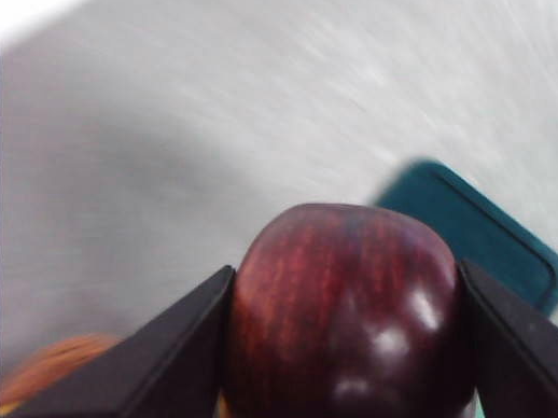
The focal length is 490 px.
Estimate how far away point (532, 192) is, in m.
0.447
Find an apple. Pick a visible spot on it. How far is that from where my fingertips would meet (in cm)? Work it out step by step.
Where the fingertips would meet: at (352, 277), depth: about 12.3 cm
Apple: at (344, 321), depth: about 8.6 cm
Ahead = object depth - fingertip depth = 8.6 - 12.3 = -3.7 cm
Right of the fingertips: about -0.2 cm
Down from the fingertips: about -0.1 cm
Total distance = sqrt(ahead^2 + right^2 + down^2) = sqrt((-3.7)^2 + (-0.2)^2 + (-0.1)^2) = 3.7 cm
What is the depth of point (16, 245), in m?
0.384
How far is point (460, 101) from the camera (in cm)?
48.4
